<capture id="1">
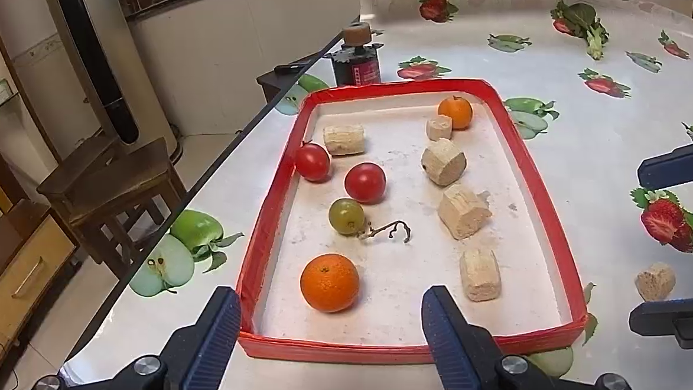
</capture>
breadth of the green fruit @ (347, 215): 3 cm.
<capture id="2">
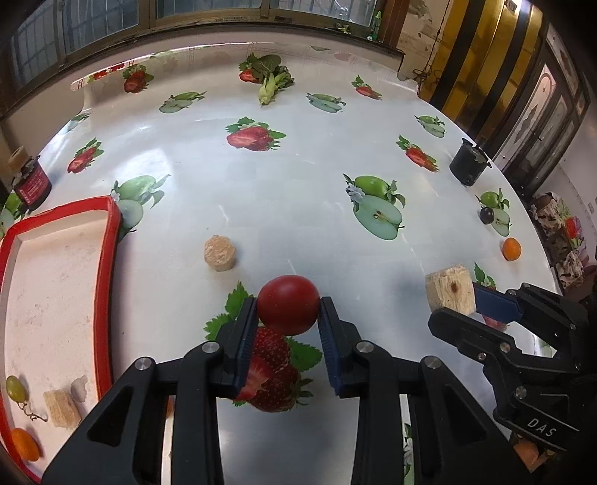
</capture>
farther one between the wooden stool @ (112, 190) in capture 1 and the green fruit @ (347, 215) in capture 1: The wooden stool.
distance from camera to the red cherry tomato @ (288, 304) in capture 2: 11 cm.
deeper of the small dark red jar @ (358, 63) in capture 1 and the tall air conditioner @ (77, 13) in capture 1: The tall air conditioner.
